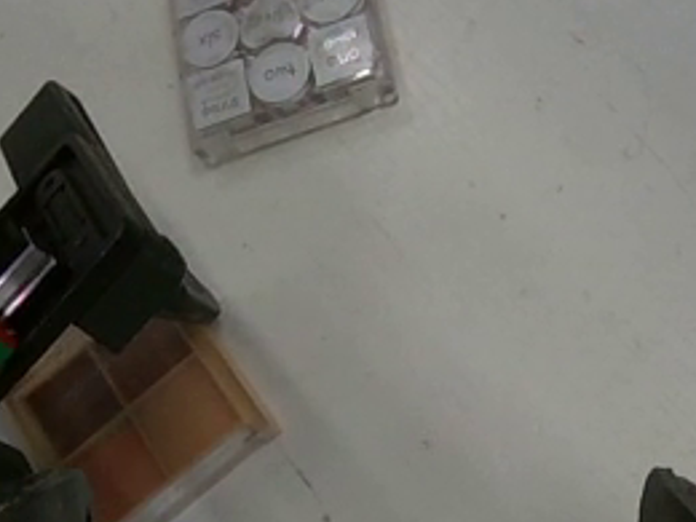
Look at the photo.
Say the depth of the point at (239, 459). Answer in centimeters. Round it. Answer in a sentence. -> From where the picture was taken, the point at (239, 459) is about 30 cm away.
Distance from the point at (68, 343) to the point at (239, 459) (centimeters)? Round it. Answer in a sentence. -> The distance from the point at (239, 459) to the point at (68, 343) is 7 cm.
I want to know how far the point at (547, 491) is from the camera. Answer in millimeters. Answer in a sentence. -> The point at (547, 491) is at a depth of 269 mm.
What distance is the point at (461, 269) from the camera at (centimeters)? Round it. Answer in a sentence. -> From where the picture was taken, the point at (461, 269) is about 30 cm away.
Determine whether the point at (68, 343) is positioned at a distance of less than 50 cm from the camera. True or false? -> True.
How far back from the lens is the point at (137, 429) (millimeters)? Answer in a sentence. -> Seen from the camera, the point at (137, 429) lies at a depth of 311 mm.
